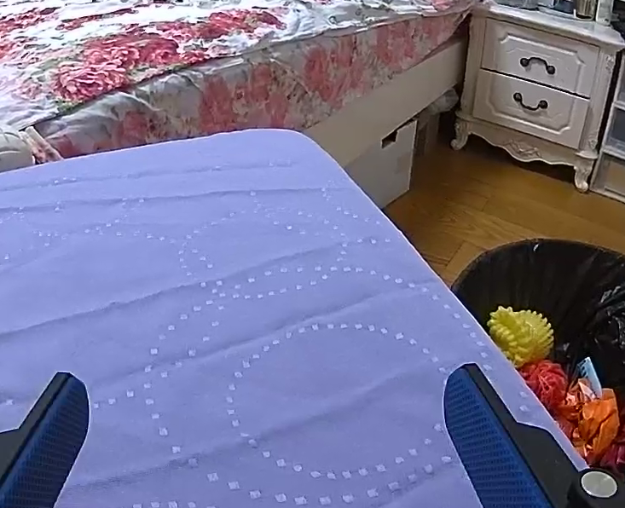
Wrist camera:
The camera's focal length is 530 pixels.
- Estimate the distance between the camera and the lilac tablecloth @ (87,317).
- Approximately 10.5 inches
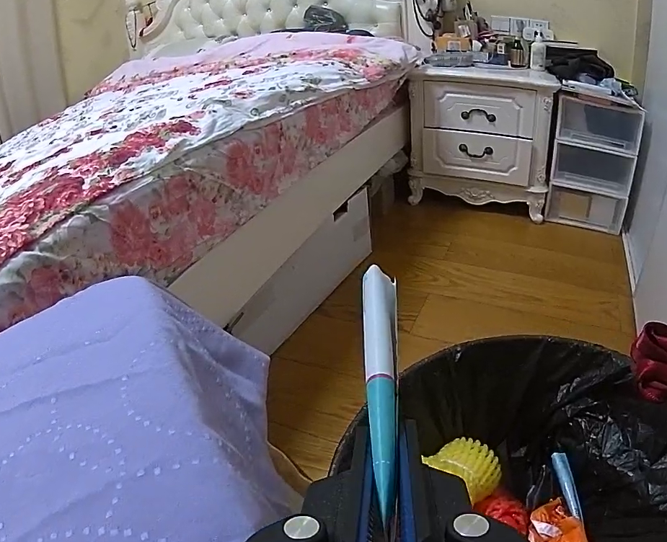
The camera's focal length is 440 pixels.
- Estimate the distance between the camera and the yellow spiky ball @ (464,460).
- Approximately 10.7 inches
